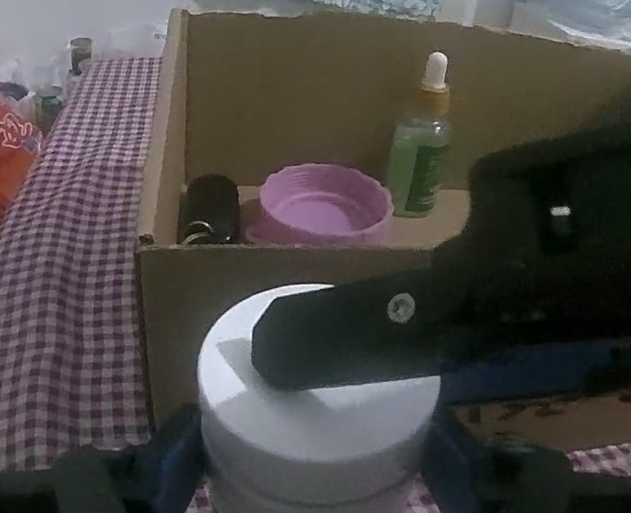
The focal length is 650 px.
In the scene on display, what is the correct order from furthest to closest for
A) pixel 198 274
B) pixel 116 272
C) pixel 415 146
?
pixel 415 146
pixel 116 272
pixel 198 274

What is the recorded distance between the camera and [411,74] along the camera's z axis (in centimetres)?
37.9

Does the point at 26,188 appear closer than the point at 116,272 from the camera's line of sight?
No

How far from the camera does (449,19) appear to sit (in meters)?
1.555

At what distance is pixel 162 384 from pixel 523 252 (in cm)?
15.9

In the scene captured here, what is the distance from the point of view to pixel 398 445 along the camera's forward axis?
11.6 cm

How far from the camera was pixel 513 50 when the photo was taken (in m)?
0.378

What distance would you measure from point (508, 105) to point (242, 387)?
33.1 centimetres

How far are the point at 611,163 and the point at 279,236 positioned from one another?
0.285 meters

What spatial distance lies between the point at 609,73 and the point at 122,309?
0.337 m

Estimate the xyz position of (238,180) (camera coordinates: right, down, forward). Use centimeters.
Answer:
(-4.8, -4.7, 40.5)

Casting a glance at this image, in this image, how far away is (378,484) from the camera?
120 millimetres

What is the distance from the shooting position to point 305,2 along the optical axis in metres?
1.443

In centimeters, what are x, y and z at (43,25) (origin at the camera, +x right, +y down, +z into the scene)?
(-60.5, -51.6, 130.8)

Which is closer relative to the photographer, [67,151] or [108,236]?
[108,236]

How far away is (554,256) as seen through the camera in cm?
7.2

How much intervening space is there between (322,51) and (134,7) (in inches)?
45.52

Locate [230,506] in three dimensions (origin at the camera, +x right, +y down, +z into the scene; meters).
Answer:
(-0.018, 0.052, 0.130)

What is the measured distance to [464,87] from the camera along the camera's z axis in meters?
0.389

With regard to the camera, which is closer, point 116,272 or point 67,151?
point 116,272

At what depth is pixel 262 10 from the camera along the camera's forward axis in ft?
4.709

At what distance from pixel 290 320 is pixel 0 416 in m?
0.196

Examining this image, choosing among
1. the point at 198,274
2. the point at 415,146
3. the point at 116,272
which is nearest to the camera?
the point at 198,274
